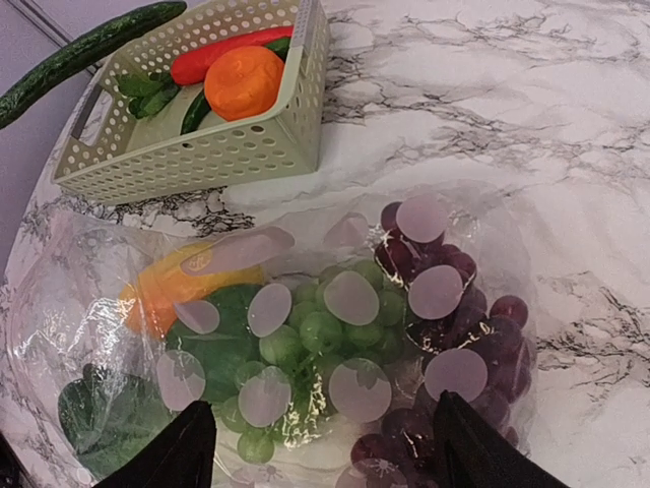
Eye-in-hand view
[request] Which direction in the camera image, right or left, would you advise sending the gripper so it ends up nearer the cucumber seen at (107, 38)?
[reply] left
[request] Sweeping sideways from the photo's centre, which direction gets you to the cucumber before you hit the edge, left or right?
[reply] left
